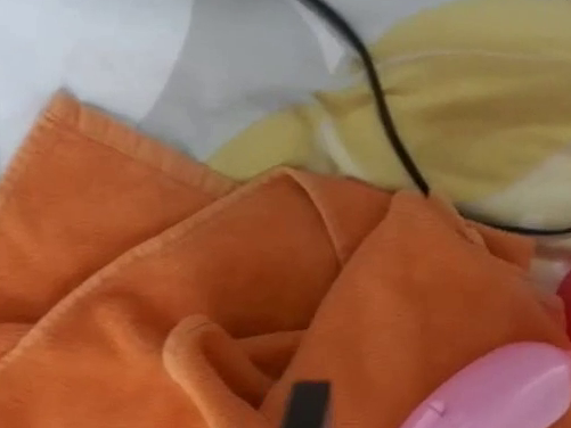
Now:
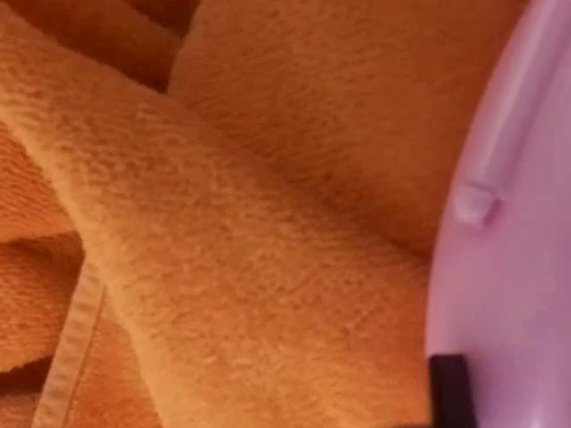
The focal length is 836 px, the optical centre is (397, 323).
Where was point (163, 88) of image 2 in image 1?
[258, 407]
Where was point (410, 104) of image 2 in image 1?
out of view
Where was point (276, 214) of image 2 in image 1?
out of view
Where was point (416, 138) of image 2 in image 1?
out of view
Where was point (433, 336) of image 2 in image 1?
out of view
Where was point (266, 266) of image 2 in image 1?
out of view
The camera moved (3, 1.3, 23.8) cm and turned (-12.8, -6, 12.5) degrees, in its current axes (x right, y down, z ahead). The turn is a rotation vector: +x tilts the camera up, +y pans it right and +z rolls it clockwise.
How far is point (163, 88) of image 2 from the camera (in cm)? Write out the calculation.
Match in image 1: (258, 407)
Lens distortion: small
Without the rotation = (258, 407) rotated by (12.8, 6, -12.5) degrees = (347, 239)
Disparity in x = 347 − 163 = 184 px
Pixels from centre = 347 − 397 = -50 px
Depth = (focal length × move right − pixels from centre × move ahead) / disparity = (836 × 3 − (-50) × 23.8) / 184 = (2508 − (-1190)) / 184 = 3698 / 184 = 20.1 cm
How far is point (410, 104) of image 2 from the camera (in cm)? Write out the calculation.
Match in image 1: out of view, so can't triangulate
Depth by eye ≈ 17.8 cm
